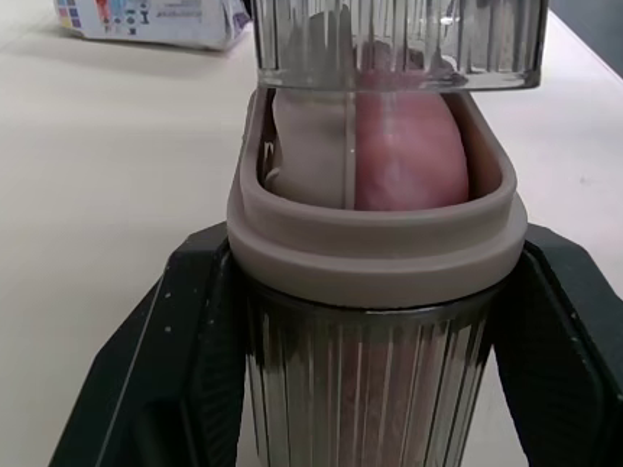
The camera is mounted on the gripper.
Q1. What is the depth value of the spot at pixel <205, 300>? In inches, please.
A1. 2.8 in.

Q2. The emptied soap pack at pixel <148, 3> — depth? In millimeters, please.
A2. 329 mm.

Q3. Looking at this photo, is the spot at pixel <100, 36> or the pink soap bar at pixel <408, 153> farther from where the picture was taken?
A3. The spot at pixel <100, 36>.

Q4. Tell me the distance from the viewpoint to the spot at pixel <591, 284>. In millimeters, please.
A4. 71 mm.

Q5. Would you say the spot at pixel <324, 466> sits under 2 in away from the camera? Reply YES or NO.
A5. NO.

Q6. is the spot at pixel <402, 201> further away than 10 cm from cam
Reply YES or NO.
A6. NO.

